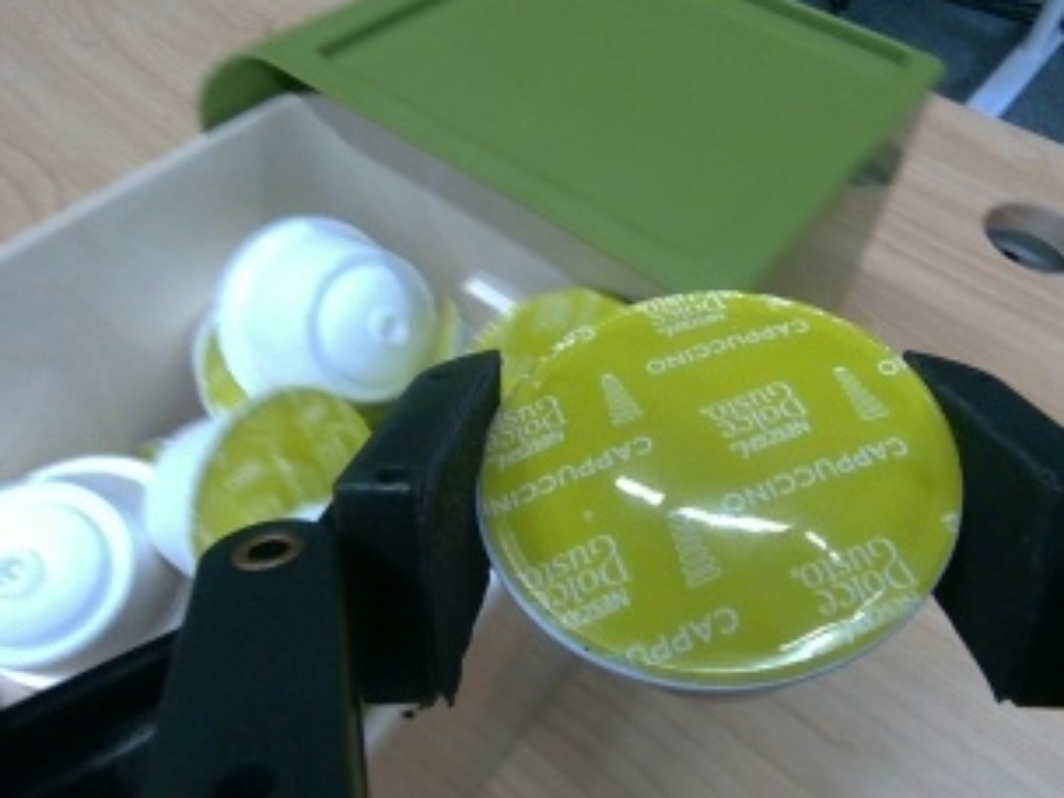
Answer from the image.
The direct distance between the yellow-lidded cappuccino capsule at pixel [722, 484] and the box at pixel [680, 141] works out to 5.0 inches.
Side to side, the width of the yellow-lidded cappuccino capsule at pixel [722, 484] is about 1.8 inches.
